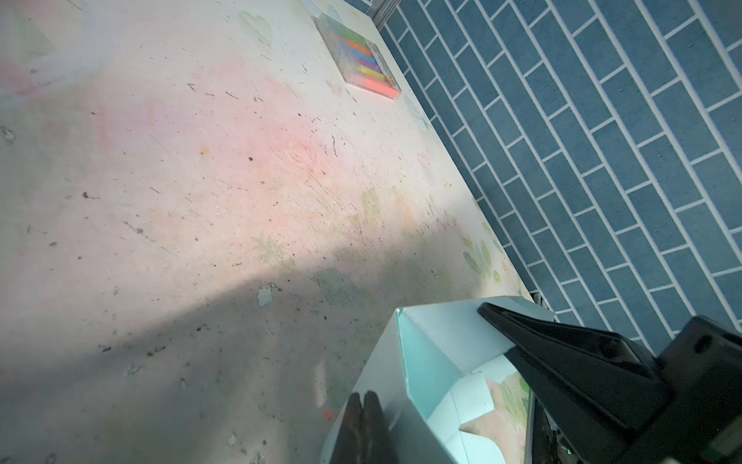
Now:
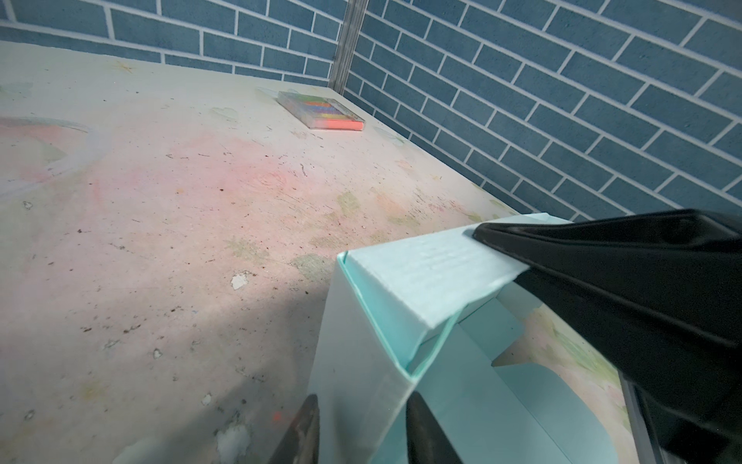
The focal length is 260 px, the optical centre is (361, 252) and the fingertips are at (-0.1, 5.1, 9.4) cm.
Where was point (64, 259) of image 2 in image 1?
[69, 239]
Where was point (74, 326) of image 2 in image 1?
[90, 342]
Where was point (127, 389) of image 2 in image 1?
[155, 427]
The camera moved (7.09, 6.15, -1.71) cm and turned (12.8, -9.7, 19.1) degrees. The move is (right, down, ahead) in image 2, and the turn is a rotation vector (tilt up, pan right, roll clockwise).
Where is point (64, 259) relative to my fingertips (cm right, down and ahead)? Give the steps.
Match in image 1: (69, 239)
Lens distortion: small
With the camera's turn undone = (69, 239) rotated by (-12.8, 9.7, -19.1) degrees = (161, 375)
Shift in y = 375 - 259 = 116 px
Pixels from centre = 375 - 252 = 123 px
Depth = (focal length * move down - pixels from centre * move ahead) / shift = (260 * 6.15 - 123 * (-1.71)) / 116 = (1599 - (-210.33)) / 116 = 1809.33 / 116 = 15.6 cm
Right of the camera ~ -17.8 cm
Down from the camera ~ 0.2 cm
Offset = (right, down, depth) - fingertips = (-17.8, 0.2, 15.6) - (-0.1, 5.1, 9.4) = (-17.7, -4.9, 6.2) cm
Is that point where the fingertips would close? no
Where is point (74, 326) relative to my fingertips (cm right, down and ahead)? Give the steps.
Match in image 1: (90, 342)
Lens distortion: small
With the camera's turn undone = (90, 342) rotated by (-12.8, 9.7, -19.1) degrees = (190, 474)
Shift in y = 474 - 326 = 148 px
Pixels from centre = 474 - 252 = 222 px
Depth = (focal length * move down - pixels from centre * move ahead) / shift = (260 * 6.15 - 222 * (-1.71)) / 148 = (1599 - (-379.62)) / 148 = 1978.62 / 148 = 13.4 cm
Right of the camera ~ -14.8 cm
Down from the camera ~ 3.4 cm
Offset = (right, down, depth) - fingertips = (-14.8, 3.4, 13.4) - (-0.1, 5.1, 9.4) = (-14.7, -1.7, 4.0) cm
Is that point where the fingertips would close? no
